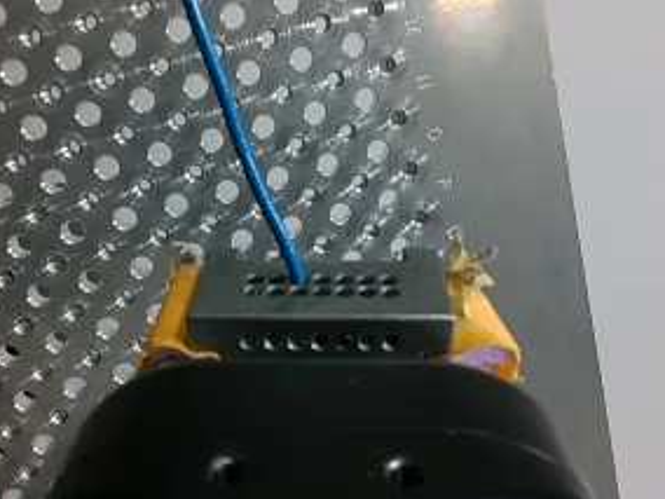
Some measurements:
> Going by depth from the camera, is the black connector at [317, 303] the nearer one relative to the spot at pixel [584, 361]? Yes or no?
yes
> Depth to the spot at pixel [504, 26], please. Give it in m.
roughly 0.261 meters
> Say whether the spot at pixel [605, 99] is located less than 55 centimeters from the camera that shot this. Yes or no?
yes
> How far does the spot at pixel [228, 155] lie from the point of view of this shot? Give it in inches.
roughly 10.2 inches
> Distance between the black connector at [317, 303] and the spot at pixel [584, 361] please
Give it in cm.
roughly 21.8 centimeters
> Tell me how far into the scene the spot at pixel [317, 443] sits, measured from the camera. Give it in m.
roughly 0.076 meters
